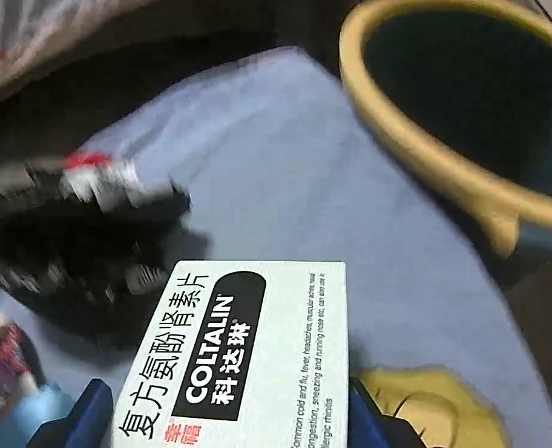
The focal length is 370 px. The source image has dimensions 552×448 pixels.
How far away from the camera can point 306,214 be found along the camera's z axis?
21.8 centimetres

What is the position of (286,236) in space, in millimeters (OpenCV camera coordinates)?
(6, 7, 215)

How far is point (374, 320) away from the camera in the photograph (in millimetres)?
183

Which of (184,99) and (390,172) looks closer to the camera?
(390,172)

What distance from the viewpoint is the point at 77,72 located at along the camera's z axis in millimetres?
787

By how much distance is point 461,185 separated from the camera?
0.604 feet

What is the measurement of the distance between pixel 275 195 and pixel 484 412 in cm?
17.1

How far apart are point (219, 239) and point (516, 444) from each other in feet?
0.677

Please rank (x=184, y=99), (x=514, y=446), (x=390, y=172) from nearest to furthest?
(x=514, y=446) → (x=390, y=172) → (x=184, y=99)

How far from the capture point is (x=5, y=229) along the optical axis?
17.3cm

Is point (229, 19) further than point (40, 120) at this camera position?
No

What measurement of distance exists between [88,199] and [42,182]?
4.6 centimetres

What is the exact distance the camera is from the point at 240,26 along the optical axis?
487mm

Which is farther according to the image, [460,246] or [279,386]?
[460,246]

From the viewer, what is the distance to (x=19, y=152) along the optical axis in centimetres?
70.1

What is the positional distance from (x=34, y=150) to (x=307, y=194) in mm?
728

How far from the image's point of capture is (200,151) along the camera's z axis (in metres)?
0.256

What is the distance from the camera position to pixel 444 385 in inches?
6.28

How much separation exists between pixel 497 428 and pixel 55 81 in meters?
1.050

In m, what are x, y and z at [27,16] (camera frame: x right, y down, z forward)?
(-0.364, -0.356, 0.425)

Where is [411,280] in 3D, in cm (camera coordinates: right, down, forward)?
(7.3, 2.8, 18.9)

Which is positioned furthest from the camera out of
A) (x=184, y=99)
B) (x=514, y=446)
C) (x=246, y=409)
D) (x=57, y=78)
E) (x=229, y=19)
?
(x=57, y=78)

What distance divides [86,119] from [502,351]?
0.787 m
